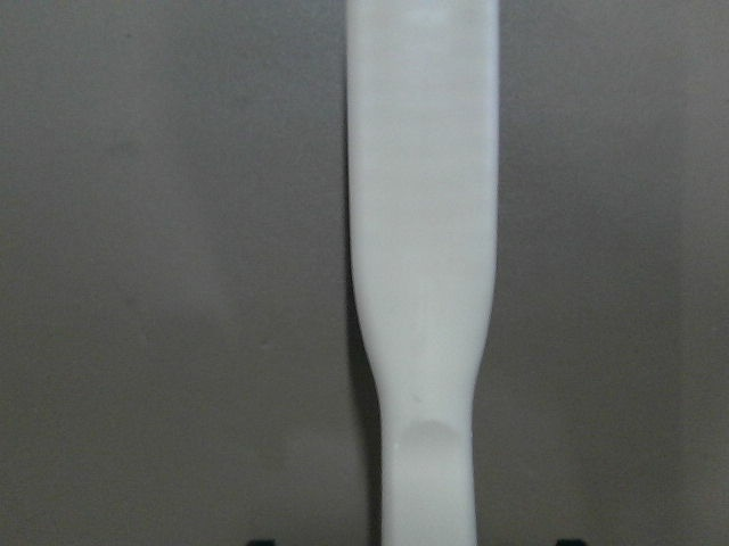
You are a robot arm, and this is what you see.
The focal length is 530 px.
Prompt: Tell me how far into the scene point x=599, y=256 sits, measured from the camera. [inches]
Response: Approximately 7.5 inches.

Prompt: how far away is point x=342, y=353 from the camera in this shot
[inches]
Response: Approximately 7.7 inches.

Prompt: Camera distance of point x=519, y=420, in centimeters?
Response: Approximately 19.5 centimeters.

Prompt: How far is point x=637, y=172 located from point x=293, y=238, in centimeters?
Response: Approximately 12.6 centimeters.

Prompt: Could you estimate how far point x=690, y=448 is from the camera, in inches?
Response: Approximately 7.7 inches.

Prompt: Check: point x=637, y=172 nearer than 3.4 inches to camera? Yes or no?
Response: No.

